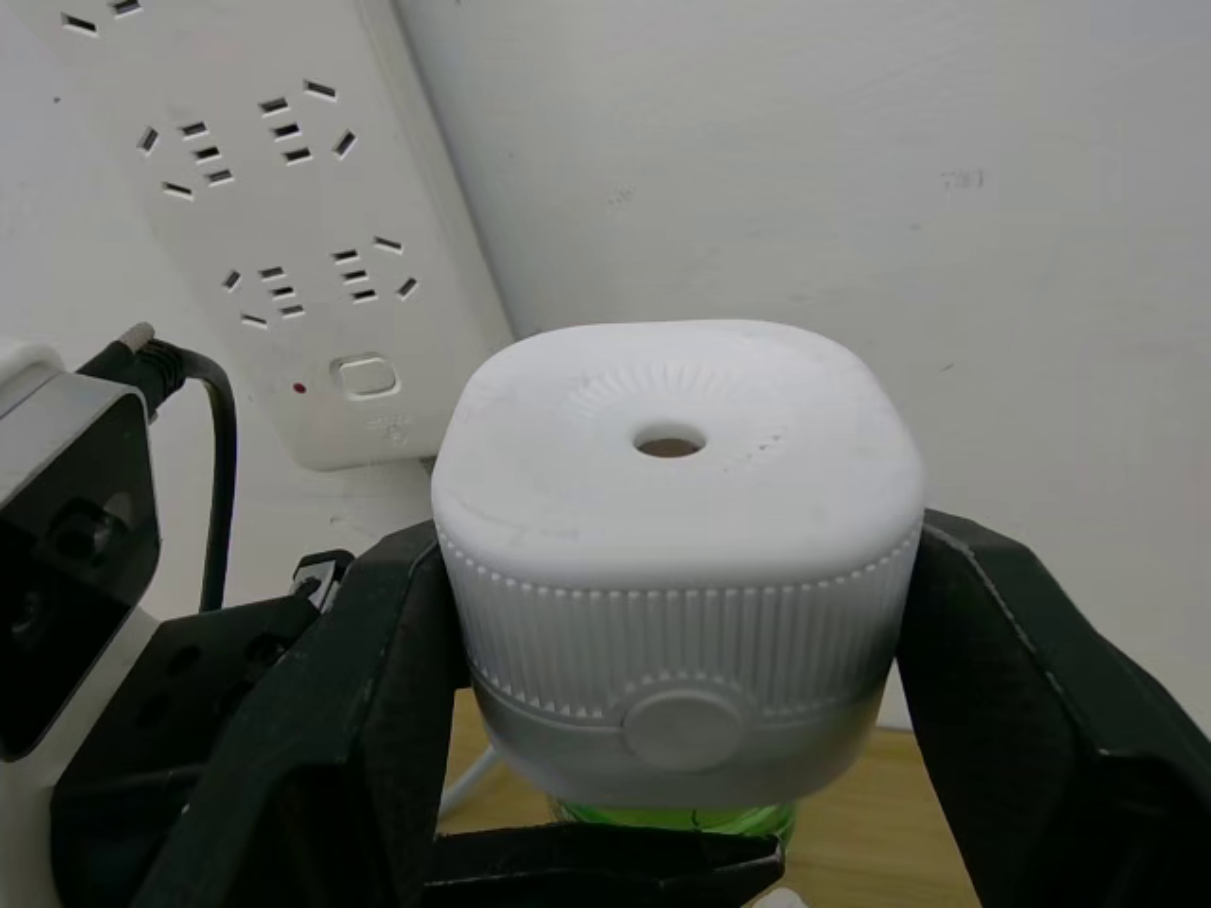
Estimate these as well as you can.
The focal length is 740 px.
What gripper opening do I need for the mosquito repellent heater at (678, 506)?

0.048 m

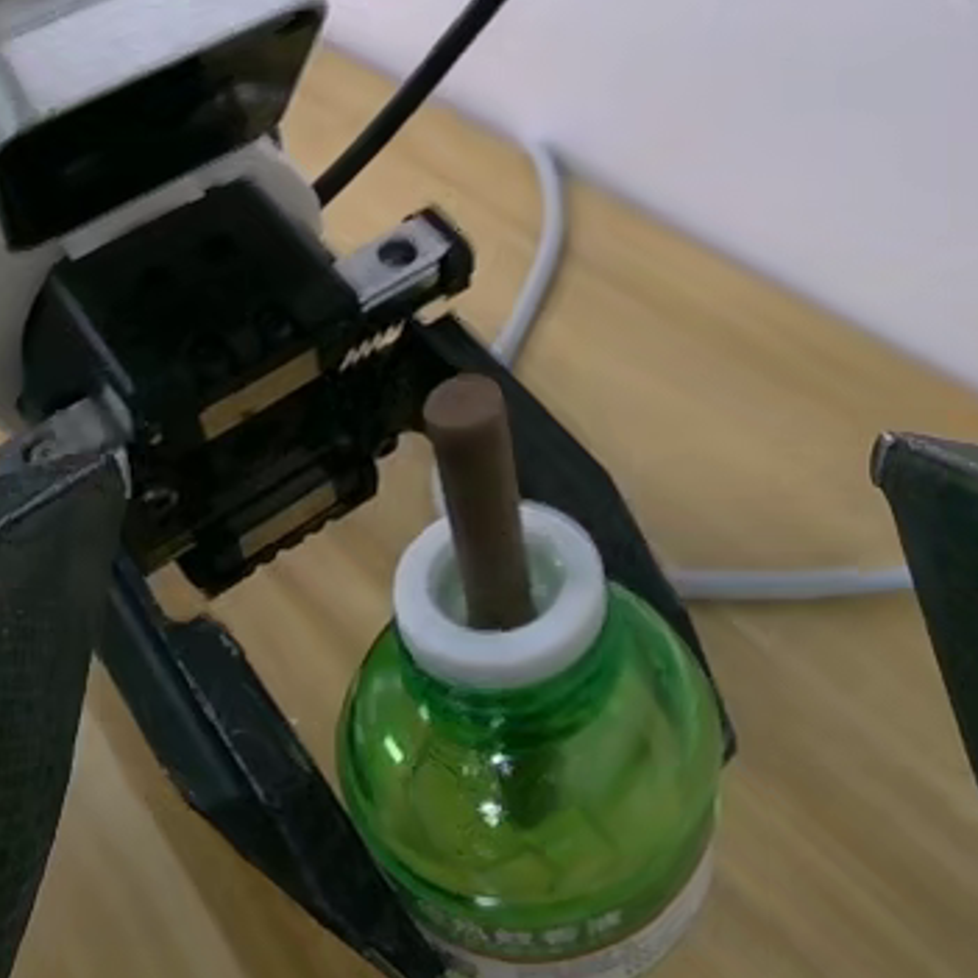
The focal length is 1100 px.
What gripper opening do I need for the small green liquid bottle?

0.043 m

